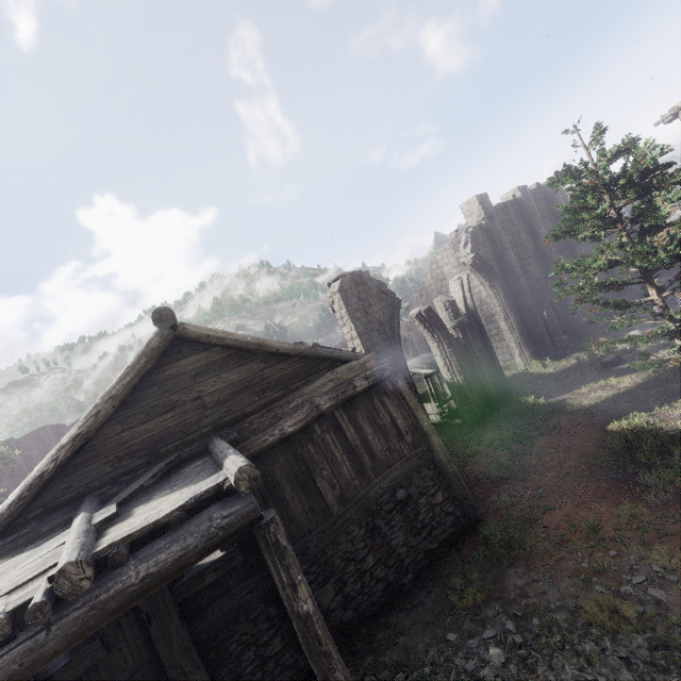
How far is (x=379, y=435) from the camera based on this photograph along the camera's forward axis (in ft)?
28.6

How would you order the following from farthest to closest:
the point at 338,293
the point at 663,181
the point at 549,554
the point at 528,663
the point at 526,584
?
the point at 338,293 → the point at 663,181 → the point at 549,554 → the point at 526,584 → the point at 528,663

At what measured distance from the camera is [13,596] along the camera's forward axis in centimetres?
428

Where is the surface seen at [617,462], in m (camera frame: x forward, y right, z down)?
(9.27, 7.55, 3.32)

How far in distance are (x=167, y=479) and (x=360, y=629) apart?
5315 mm

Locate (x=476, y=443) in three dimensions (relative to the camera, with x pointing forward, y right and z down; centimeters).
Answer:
(1396, 556, 421)

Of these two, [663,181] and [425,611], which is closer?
[425,611]

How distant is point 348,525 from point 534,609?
3818mm

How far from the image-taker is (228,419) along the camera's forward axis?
24.5ft

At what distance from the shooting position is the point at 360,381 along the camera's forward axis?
28.8 feet

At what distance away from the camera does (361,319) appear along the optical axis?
12953 mm

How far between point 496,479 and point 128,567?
10317 millimetres

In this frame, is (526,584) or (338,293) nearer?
(526,584)

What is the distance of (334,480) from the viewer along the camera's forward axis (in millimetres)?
8023

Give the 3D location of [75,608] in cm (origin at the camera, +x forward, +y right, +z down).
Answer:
(414, -323, 325)

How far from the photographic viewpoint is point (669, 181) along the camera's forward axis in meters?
8.41

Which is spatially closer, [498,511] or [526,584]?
[526,584]

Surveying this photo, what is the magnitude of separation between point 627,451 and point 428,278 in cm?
1985

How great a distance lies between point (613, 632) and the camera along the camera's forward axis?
5.35 m

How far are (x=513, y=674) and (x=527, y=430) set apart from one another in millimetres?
9329

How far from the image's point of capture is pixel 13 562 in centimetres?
516

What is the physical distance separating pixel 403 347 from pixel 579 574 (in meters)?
34.0

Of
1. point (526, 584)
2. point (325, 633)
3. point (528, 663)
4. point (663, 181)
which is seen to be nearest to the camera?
point (325, 633)
